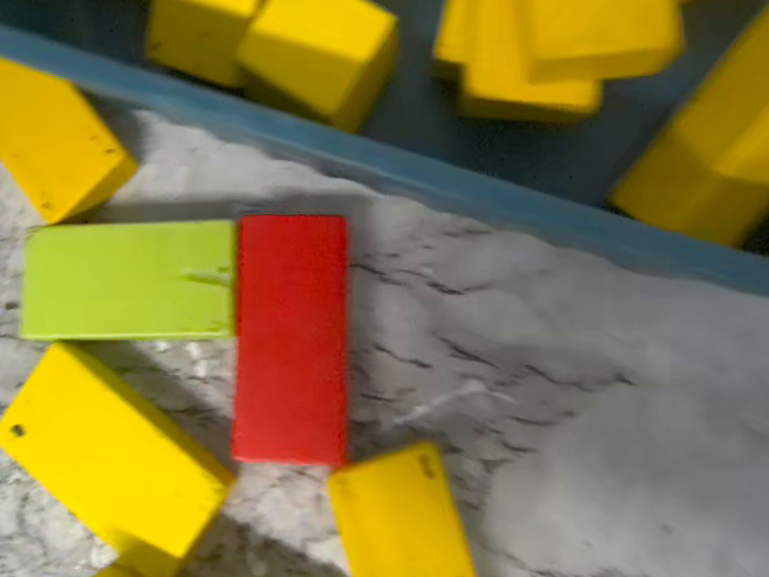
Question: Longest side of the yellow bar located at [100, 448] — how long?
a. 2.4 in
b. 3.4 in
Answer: a

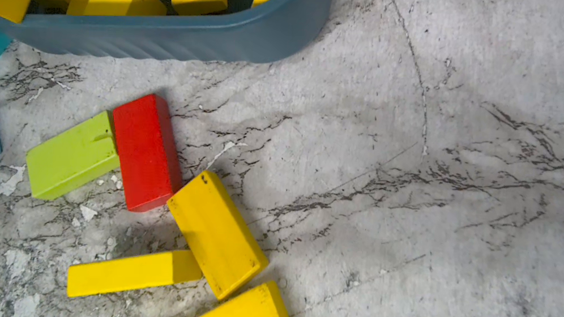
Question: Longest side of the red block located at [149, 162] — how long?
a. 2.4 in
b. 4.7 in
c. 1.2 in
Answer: a

